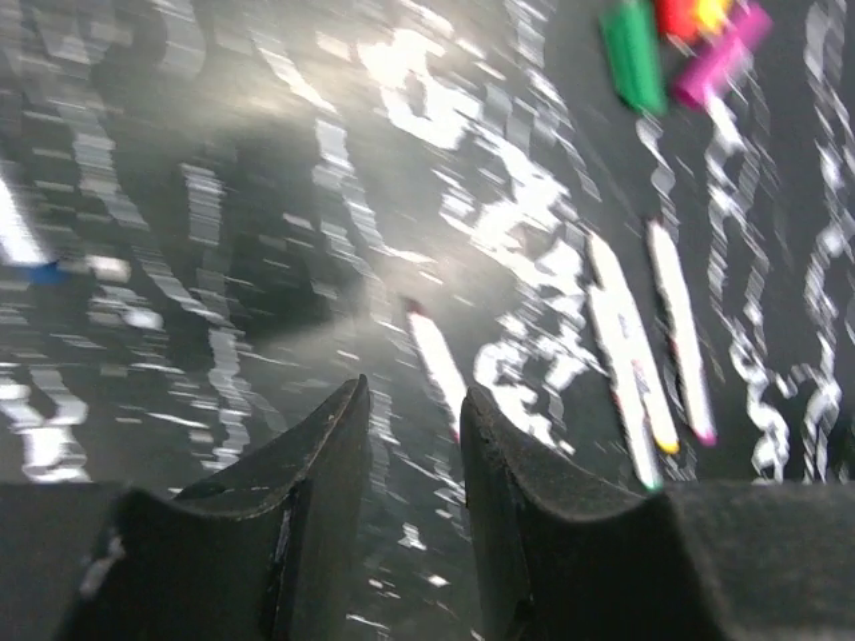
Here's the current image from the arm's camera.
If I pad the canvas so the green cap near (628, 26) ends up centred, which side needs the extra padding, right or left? right
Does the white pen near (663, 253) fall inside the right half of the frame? yes
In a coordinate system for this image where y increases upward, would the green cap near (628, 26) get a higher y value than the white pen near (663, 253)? yes
